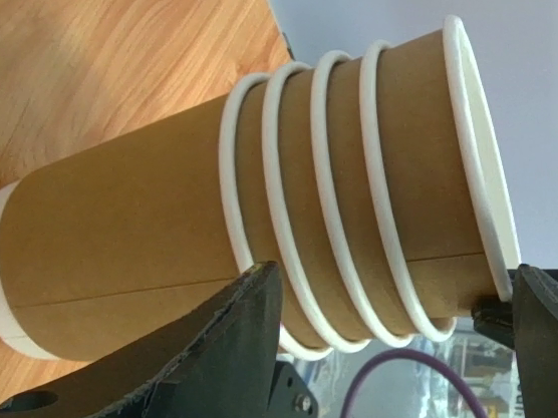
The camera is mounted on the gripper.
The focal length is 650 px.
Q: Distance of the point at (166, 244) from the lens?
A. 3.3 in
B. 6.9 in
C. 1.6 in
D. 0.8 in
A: B
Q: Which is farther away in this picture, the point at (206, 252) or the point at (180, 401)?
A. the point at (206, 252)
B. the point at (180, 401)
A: A
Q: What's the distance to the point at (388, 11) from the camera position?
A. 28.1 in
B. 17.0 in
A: B
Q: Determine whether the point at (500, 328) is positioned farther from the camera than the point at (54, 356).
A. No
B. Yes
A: A
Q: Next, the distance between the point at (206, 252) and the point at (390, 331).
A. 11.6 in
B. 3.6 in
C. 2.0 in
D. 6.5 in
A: C
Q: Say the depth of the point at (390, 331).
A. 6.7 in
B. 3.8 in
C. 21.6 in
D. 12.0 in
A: A
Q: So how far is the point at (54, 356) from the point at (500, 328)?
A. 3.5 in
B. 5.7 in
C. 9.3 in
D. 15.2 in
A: B
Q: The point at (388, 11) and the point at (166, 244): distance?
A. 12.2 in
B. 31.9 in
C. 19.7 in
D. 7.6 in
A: A
